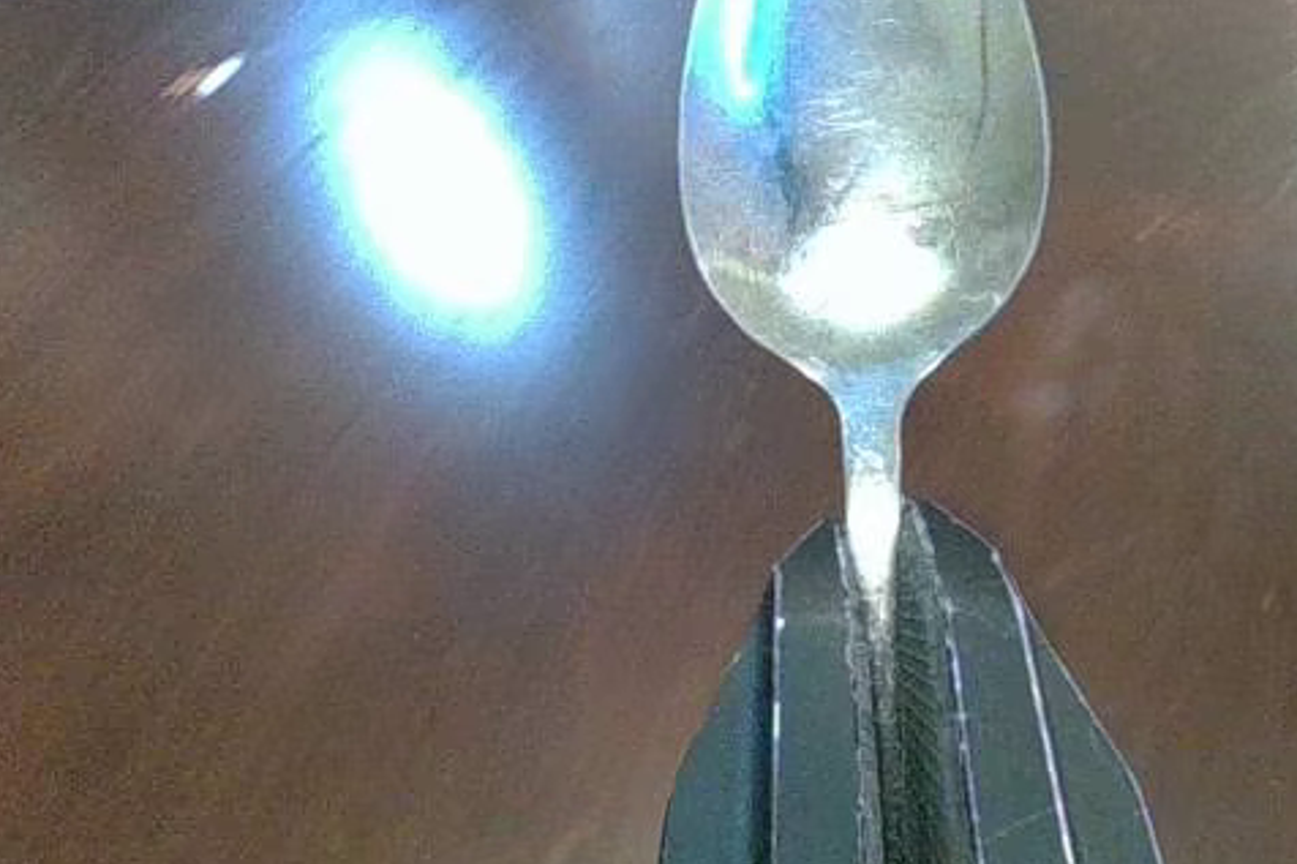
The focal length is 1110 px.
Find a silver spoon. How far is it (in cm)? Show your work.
Position in the image: (862, 113)
Endpoints: (685, 216), (1042, 216)
Size in the image = 1042 - 685 = 357 px
Actual size ≈ 3.9 cm
Depth = focal length * actual size / size in the image = 1110 * 3.9 / 357 = 12.1 cm
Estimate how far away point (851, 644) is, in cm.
8.6
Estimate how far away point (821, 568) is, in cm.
10.0
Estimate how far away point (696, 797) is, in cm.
7.5
